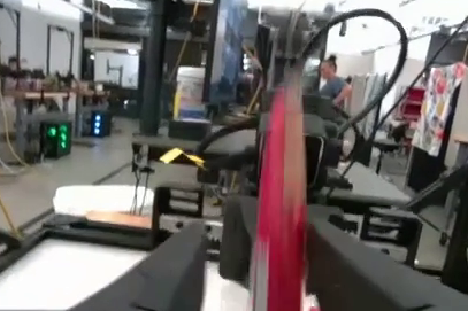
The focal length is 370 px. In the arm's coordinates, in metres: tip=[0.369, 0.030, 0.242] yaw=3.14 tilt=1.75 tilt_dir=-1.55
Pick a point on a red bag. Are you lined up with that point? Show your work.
Red bag: at (281, 231)
Spot straight below the gripper: (257, 241)
Offset right in the picture ~ 0.004 m
Offset up in the picture ~ -0.010 m (measured parallel to the ground, though from here the point appears above the landing spot)
Picture right, in the arm's axes = (cos(yaw), sin(yaw)) = (cos(3.14), sin(3.14)) = (-1.000, 0.002)
Picture up, in the arm's axes = (-sin(yaw), cos(yaw)) = (-0.002, -1.000)
Move = offset right * picture right + offset up * picture up = 0.004 * (-1.000, 0.002) + (-0.010) * (-0.002, -1.000) = (-0.004, 0.010) m
New position = tip + move = (0.369, 0.030) + (-0.004, 0.010) = (0.365, 0.040) m
Length of the move = sqrt((-0.004)**2 + 0.010**2) = 0.011 m
Lined up (within 0.02 m)? 0.011 < 0.02, so yes
